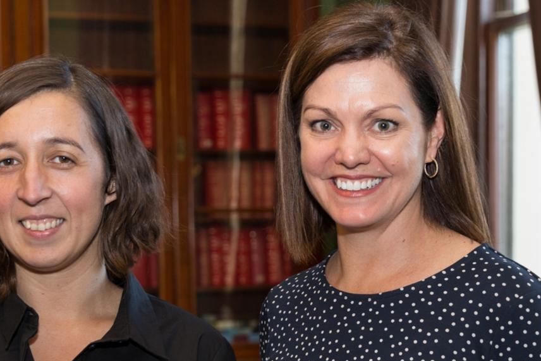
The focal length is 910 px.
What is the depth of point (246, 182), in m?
4.434
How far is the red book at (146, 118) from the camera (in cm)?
425.0
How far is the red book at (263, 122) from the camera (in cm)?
445.7
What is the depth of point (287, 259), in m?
4.492
